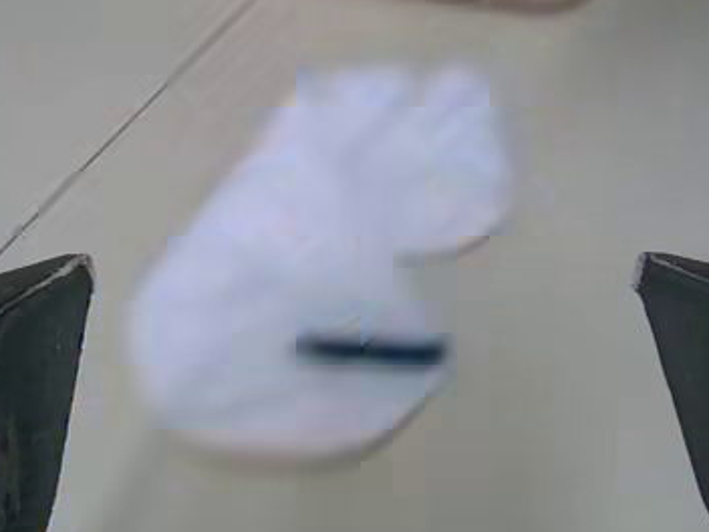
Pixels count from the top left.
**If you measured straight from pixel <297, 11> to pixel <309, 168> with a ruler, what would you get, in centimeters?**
around 12.0 centimeters

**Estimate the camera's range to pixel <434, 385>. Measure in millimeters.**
around 226 millimeters

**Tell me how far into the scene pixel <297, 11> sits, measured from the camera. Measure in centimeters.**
around 36.9 centimeters

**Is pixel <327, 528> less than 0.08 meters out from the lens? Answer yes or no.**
no

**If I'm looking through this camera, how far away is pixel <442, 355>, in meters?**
around 0.233 meters

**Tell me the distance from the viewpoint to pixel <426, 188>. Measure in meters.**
around 0.278 meters

